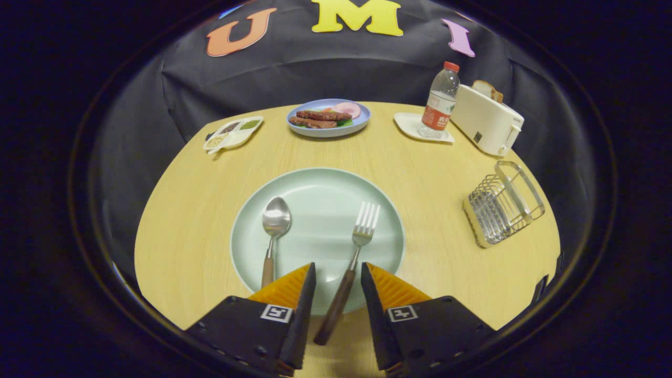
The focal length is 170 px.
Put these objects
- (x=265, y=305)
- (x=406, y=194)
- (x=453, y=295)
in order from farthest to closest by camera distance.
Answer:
(x=406, y=194) > (x=453, y=295) > (x=265, y=305)

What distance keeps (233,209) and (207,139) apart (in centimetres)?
35.9

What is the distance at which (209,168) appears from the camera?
0.29m

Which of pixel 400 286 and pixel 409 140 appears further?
pixel 409 140

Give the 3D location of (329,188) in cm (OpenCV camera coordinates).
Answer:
(-1.6, -0.7, 24.6)

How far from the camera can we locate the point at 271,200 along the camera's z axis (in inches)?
8.89

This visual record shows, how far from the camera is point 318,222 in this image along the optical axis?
21.3 cm

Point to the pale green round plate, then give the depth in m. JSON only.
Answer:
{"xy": [320, 197], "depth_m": 0.237}

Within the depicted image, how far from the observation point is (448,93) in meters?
0.23

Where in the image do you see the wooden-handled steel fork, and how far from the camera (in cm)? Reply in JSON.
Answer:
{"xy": [350, 262], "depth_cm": 16.9}

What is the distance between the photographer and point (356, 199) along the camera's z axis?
0.23m

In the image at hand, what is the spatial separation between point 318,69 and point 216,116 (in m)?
0.53

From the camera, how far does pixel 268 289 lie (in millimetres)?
90

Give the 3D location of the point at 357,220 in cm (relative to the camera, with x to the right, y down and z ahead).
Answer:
(2.1, 4.1, 21.1)

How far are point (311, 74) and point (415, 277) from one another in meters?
0.72

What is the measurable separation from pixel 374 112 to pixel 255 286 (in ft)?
1.76

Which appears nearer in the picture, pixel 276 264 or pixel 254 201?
pixel 276 264

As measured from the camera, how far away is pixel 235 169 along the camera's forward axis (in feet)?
0.95

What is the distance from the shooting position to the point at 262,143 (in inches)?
13.59
